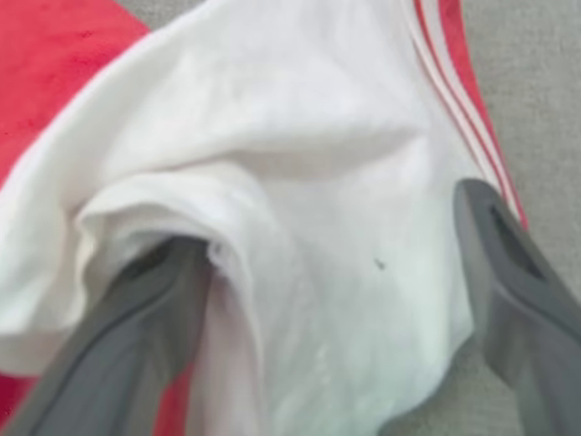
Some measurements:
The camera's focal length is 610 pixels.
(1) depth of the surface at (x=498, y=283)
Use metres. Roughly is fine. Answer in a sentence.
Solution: It's roughly 0.08 m from the lens.
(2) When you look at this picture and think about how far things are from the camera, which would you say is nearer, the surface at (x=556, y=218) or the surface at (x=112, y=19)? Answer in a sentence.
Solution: It's the surface at (x=556, y=218).
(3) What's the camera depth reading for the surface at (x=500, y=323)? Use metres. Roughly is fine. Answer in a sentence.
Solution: The camera is 0.08 m from the surface at (x=500, y=323).
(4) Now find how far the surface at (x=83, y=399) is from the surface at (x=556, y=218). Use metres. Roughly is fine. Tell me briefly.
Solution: ~0.16 m
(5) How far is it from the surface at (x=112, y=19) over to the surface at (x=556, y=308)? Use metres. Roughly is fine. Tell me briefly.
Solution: Looks like 0.20 m.
